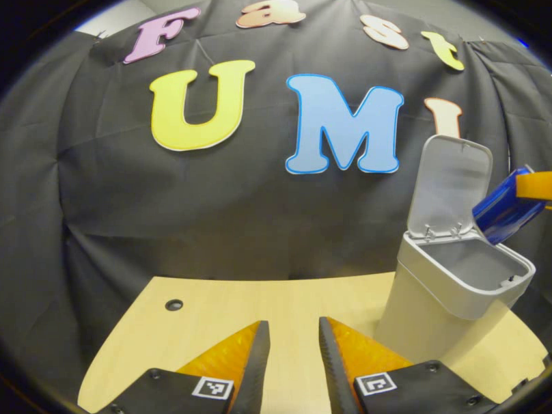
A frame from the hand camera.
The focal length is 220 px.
> Which is at less depth: pixel 384,195 or the pale wooden desktop at 207,315?
The pale wooden desktop at 207,315
> Pixel 150,363 vs pixel 377,133: is the first one nearer the camera? Write 1 for yes and 0 for no.
1
> For this image, determine the depth of pixel 367,196. Answer in meters.
0.612 metres
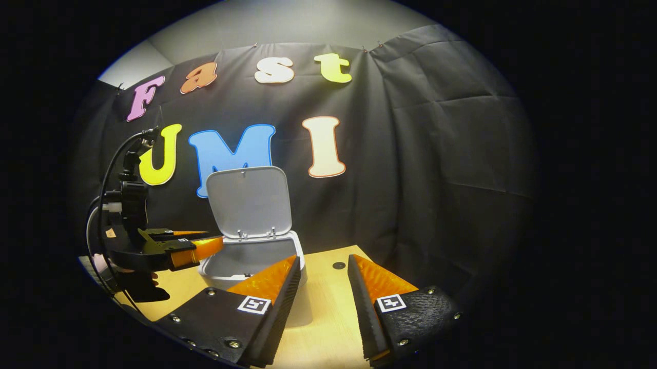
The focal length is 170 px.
> Which is at less depth: pixel 206,266 or pixel 410,248?
Pixel 206,266
> Pixel 417,255 vs pixel 206,140: is the first one nearer the camera? Write 1 for yes and 0 for no.
0
> For this image, determine the depth of pixel 226,153. Answer in meters.
0.548 metres
